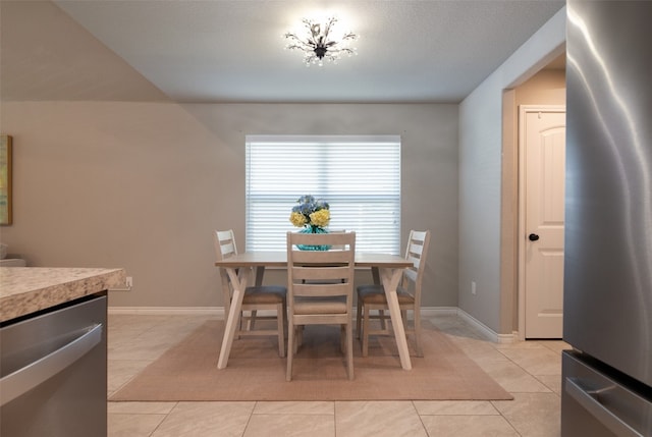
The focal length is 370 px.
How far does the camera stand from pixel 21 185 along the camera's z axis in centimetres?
415

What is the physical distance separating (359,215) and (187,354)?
232 centimetres

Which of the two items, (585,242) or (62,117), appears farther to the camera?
(62,117)

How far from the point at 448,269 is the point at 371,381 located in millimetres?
2195

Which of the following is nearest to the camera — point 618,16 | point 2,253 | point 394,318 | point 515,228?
point 618,16

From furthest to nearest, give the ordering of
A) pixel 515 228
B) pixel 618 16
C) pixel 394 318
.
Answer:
1. pixel 515 228
2. pixel 394 318
3. pixel 618 16

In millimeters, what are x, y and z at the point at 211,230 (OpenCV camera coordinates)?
(-1320, 141, 4207)

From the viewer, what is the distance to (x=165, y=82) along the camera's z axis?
3590 millimetres

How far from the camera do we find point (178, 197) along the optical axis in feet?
13.8

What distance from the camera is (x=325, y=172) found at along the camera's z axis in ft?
14.0

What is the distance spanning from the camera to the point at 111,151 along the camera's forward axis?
4195 mm

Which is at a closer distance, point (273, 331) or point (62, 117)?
point (273, 331)

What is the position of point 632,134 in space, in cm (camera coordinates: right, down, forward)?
(62, -17, 73)

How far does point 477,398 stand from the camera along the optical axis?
2160 mm

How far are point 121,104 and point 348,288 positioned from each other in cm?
353

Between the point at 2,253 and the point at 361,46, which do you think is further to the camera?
the point at 2,253

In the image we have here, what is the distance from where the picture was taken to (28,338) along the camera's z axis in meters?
0.60

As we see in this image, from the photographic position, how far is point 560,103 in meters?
3.32

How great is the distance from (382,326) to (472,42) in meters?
2.43

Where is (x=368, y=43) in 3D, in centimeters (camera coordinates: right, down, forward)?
(32, -134, 279)

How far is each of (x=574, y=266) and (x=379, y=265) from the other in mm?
1676

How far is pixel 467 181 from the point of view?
3.98 m

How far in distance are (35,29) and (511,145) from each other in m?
4.12
